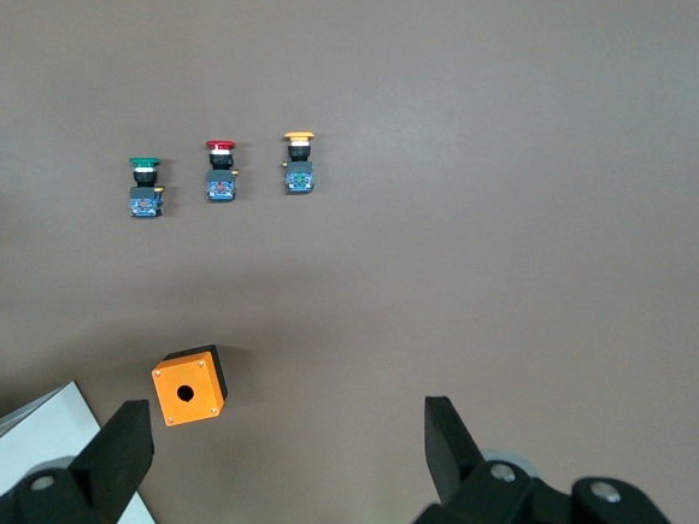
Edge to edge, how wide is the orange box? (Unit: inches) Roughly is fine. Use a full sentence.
In reality, the orange box is 3 in wide.
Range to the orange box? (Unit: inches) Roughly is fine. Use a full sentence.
The range from the camera to the orange box is 24 in.
